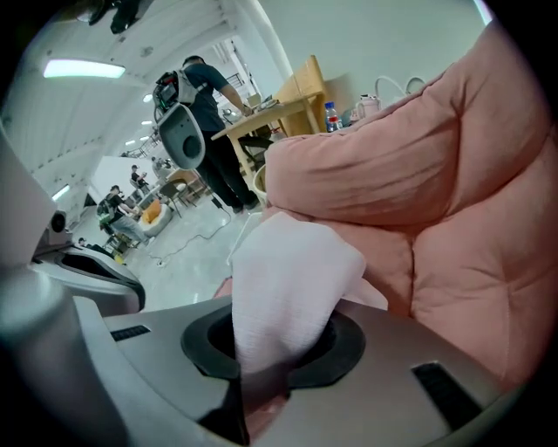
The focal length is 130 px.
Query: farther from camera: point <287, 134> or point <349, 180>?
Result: Point <287, 134>
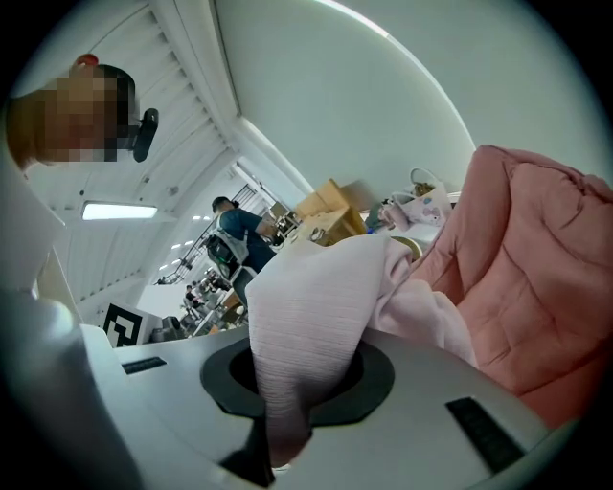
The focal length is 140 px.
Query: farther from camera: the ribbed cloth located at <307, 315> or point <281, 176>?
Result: Point <281, 176>
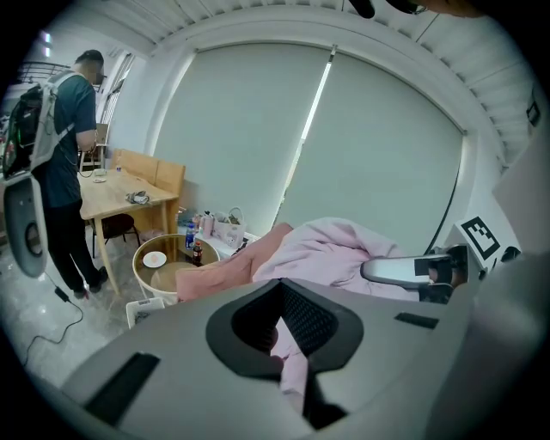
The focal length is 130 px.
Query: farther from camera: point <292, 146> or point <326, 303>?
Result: Point <292, 146>
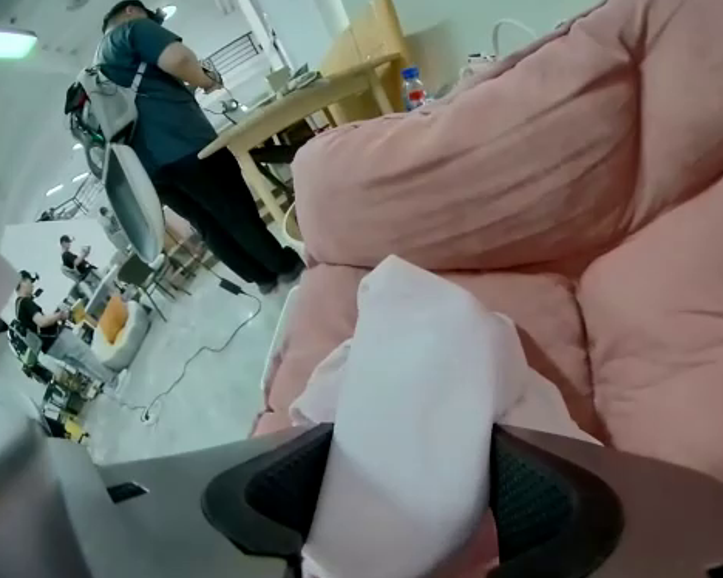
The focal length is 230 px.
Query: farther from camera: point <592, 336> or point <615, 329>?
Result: Point <592, 336>
